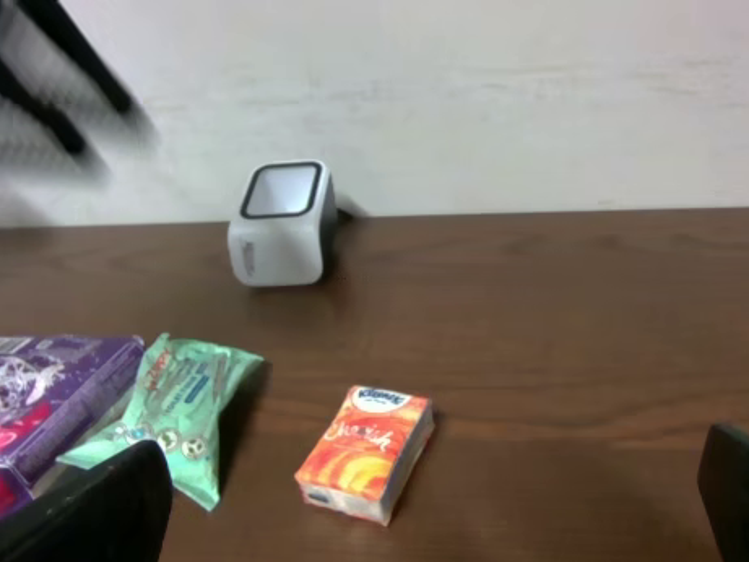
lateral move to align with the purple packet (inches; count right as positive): -9
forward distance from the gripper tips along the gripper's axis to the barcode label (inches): 9
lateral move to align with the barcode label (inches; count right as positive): -11
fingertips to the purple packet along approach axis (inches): 7
